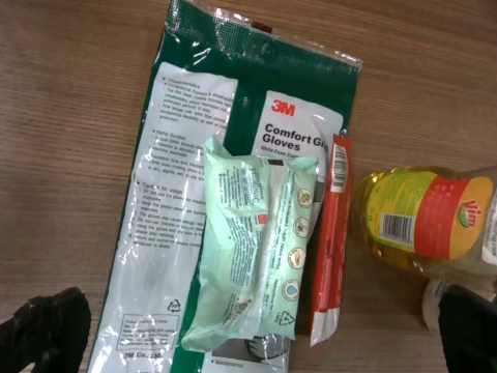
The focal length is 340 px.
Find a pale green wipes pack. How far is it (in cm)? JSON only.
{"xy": [260, 188], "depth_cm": 19.4}
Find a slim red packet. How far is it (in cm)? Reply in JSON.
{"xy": [329, 265], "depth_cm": 23.2}
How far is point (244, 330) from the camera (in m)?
0.198
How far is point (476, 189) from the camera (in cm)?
15.7
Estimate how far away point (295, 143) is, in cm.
22.7
